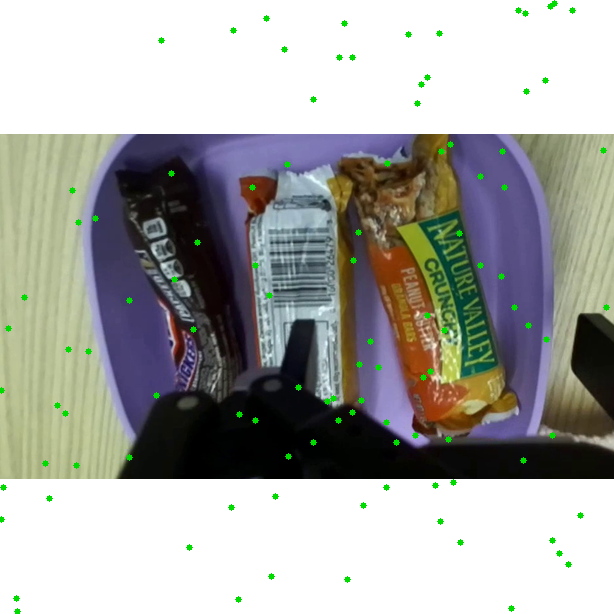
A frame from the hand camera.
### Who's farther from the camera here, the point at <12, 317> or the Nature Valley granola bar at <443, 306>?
the point at <12, 317>

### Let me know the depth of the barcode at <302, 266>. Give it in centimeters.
about 19 cm

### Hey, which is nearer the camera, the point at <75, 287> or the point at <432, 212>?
the point at <432, 212>

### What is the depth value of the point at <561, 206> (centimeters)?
about 19 cm

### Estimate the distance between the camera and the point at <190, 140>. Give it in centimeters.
about 20 cm

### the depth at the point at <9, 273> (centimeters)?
about 25 cm

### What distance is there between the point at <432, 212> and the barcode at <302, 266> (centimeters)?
about 5 cm

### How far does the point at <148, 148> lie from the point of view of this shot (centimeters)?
about 19 cm

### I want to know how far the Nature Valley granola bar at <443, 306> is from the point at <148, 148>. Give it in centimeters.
about 13 cm

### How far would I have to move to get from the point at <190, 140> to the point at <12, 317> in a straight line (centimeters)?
about 14 cm

